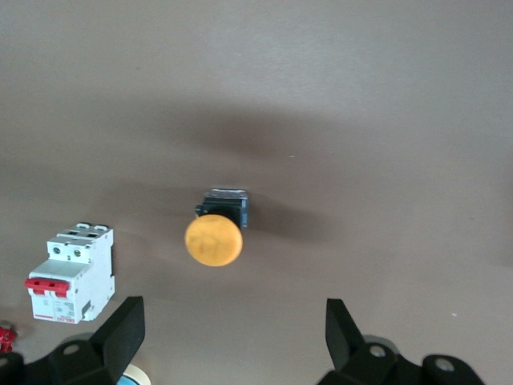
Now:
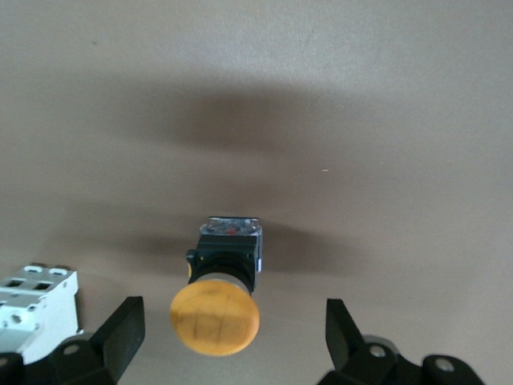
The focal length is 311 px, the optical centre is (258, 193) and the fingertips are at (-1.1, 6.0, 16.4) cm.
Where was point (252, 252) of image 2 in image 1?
[240, 207]
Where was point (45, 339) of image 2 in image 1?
[93, 273]
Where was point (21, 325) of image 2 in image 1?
[80, 258]
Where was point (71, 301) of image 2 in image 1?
[109, 250]
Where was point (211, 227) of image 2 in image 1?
[212, 194]
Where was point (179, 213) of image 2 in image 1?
[190, 186]
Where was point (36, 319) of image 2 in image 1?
[89, 255]
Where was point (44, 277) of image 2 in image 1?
[91, 231]
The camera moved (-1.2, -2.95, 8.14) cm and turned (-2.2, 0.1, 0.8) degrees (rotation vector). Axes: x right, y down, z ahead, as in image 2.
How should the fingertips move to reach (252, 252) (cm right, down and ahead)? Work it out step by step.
Same point in image 1: (240, 207)
Lens distortion: small
Without the rotation = (240, 207) rotated by (2.2, -0.1, -0.8) degrees = (240, 195)
Shift in y = 195 - 252 = -57 px
Pixels from centre = 195 - 193 = 2 px
Depth = (focal length * move down - pixels from centre * move ahead) / shift = (311 * (-2.95) - 2 * 8.14) / (-57) = (-917.45 - 16.28) / (-57) = -933.73 / (-57) = 16.4 cm
Right of the camera = (x - centre x) * depth / focal length = (252 - 258) * 16.4 / 311 = -0.3 cm
Down from the camera = (y - centre y) * depth / focal length = (252 - 193) * 16.4 / 311 = 3.1 cm
From the fingertips = (right, down, depth) - fingertips = (-0.3, 3.1, 16.4) - (-1.1, 6.0, 16.4) = (0.8, -2.9, 0.0) cm
Is that point where the fingertips would close? no
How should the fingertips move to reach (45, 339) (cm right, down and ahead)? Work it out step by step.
Same point in image 1: (93, 273)
Lens distortion: small
Without the rotation = (93, 273) rotated by (2.2, -0.1, -0.8) degrees = (95, 263)
Shift in y = 263 - 339 = -76 px
Pixels from centre = 263 - 193 = 70 px
Depth = (focal length * move down - pixels from centre * move ahead) / shift = (311 * (-2.95) - 70 * 8.14) / (-76) = (-917.45 - 569.8) / (-76) = -1487.25 / (-76) = 19.6 cm
Right of the camera: about -13.6 cm
Down from the camera: about 9.3 cm
From the fingertips = (right, down, depth) - fingertips = (-13.6, 9.3, 19.6) - (-1.1, 6.0, 16.4) = (-12.5, 3.3, 3.2) cm
Is that point where the fingertips would close? no
